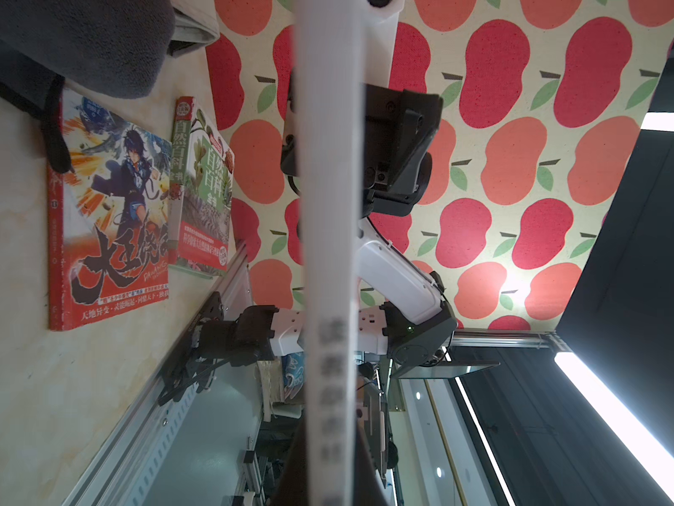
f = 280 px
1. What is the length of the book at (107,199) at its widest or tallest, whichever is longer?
I make the book at (107,199) about 20.3 cm.
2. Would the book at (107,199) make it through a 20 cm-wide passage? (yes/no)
yes
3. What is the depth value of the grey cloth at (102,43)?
19.6 cm or so.
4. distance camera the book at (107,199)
I'd say 29.6 cm.
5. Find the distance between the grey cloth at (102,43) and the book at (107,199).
~15.1 cm
